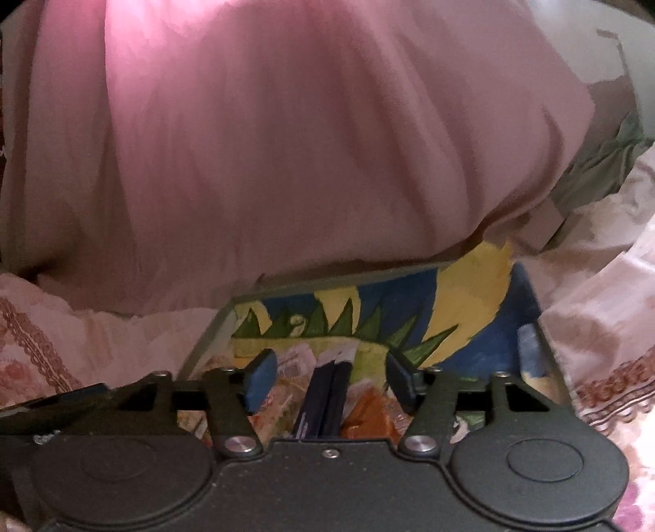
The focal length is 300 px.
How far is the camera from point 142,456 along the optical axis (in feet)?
0.142

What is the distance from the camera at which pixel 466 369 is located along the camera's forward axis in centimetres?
23.8

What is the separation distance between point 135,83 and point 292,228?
438 mm

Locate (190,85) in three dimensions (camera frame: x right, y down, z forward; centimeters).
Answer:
(-25.7, -36.1, 43.0)

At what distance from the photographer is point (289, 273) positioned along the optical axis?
48.5cm

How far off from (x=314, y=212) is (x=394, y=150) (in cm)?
17.0

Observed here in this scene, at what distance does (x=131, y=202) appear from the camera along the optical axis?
1.730ft

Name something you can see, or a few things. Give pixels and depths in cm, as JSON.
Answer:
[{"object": "dark blue packet", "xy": [331, 407], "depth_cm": 21.7}, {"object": "orange packet", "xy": [369, 426], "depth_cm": 18.6}]

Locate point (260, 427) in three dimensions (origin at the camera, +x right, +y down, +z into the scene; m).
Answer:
(-0.055, 0.113, 0.216)

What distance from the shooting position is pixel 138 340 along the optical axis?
1.349 ft

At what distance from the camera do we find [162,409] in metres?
0.066

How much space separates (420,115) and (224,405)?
387 mm

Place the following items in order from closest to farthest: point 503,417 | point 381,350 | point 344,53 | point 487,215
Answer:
point 503,417
point 381,350
point 344,53
point 487,215

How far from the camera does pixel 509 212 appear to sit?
1.263 ft

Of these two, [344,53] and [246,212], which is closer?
[344,53]

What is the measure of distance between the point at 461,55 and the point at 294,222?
0.375 m

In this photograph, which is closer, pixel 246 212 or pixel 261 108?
pixel 261 108

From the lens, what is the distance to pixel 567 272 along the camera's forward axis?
309mm
